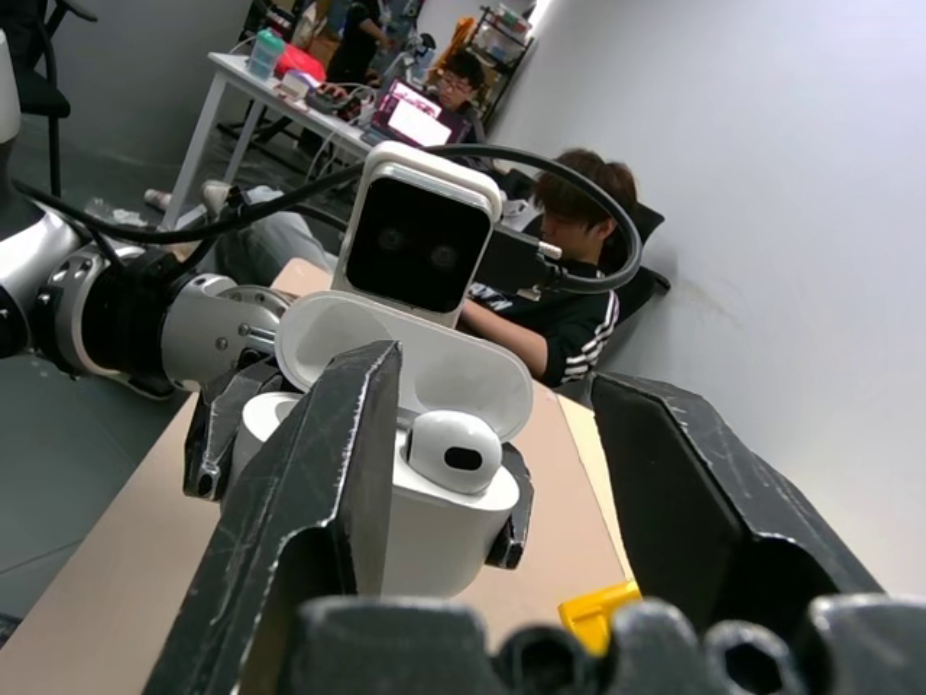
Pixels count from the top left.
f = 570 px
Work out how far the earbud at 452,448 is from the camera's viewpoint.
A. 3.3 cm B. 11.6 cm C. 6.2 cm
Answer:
B
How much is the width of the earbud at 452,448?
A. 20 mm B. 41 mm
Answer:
A
